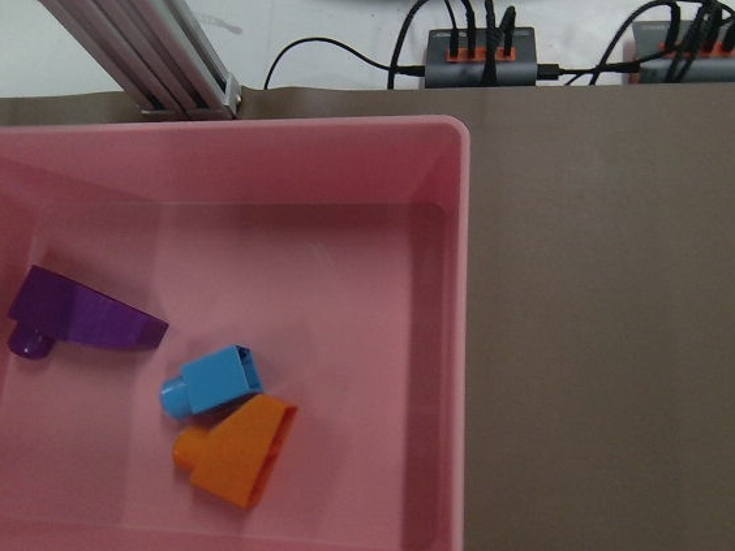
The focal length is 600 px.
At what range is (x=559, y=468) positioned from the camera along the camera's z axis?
360 mm

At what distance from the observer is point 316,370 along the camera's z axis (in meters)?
0.39

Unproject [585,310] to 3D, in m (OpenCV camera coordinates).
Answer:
(0.137, 0.022, 0.380)

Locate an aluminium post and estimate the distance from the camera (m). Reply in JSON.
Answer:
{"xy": [124, 29], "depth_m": 0.337}

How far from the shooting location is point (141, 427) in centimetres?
39.5

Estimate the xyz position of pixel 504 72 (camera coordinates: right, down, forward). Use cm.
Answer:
(11.6, -17.1, 50.7)

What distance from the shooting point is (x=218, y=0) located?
0.60m

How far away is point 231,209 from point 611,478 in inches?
11.81

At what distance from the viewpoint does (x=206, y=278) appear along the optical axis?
41.5 centimetres

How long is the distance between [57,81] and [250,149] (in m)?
0.38

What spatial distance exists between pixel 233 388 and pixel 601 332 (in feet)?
0.75

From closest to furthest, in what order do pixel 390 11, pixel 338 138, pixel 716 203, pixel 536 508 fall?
pixel 338 138 → pixel 536 508 → pixel 716 203 → pixel 390 11

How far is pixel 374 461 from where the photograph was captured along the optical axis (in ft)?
1.22

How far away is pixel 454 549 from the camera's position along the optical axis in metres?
0.27

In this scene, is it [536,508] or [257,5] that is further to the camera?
[257,5]

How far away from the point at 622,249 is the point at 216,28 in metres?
0.44

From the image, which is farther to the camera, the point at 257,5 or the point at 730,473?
the point at 257,5

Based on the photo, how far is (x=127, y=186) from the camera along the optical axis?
0.41 metres
